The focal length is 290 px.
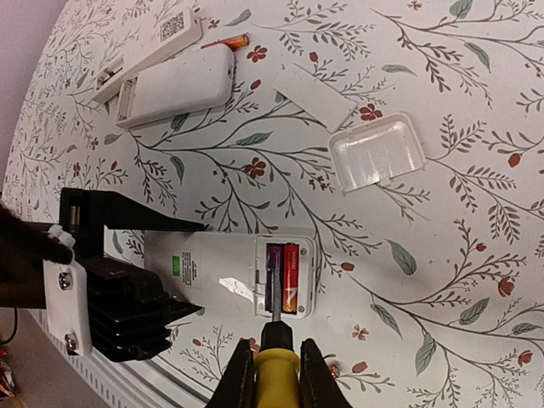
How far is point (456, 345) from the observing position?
0.143 m

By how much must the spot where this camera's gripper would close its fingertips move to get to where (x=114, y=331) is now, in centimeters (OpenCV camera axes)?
(-5.3, -1.0, -1.5)

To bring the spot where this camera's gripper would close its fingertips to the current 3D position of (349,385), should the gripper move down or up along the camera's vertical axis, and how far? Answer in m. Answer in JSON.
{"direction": "down", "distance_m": 0.072}

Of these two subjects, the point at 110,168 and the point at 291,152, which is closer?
the point at 291,152

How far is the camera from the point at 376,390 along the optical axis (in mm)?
159

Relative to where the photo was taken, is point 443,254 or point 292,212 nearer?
point 443,254

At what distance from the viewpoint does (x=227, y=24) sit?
0.751 feet

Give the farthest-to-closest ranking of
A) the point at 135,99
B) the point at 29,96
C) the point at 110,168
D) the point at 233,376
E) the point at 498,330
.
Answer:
1. the point at 29,96
2. the point at 110,168
3. the point at 135,99
4. the point at 498,330
5. the point at 233,376

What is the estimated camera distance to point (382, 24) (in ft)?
0.581

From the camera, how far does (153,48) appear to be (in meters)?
0.233

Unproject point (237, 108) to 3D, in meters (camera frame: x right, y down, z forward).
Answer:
(-0.028, -0.073, 0.215)

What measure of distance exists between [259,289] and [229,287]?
0.021 m

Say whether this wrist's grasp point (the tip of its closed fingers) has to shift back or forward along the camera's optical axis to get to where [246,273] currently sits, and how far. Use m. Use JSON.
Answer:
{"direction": "forward", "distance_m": 0.092}

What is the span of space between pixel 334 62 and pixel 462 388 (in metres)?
0.244

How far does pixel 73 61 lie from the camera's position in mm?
343

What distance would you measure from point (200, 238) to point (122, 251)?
0.362 ft

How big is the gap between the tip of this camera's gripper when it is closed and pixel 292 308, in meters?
0.083

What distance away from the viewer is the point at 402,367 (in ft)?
0.507

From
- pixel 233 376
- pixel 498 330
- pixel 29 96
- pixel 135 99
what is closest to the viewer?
pixel 233 376

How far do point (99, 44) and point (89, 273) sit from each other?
0.379 metres

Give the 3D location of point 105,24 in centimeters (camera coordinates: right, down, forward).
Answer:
(-24.5, -26.0, 31.9)

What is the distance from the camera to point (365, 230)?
0.569 ft

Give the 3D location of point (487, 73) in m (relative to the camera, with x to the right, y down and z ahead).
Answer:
(0.146, -0.088, 0.147)

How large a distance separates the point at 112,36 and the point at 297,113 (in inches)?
11.84

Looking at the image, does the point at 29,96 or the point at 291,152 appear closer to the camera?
the point at 291,152

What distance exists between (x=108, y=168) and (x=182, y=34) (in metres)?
0.155

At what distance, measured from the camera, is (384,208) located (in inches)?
6.68
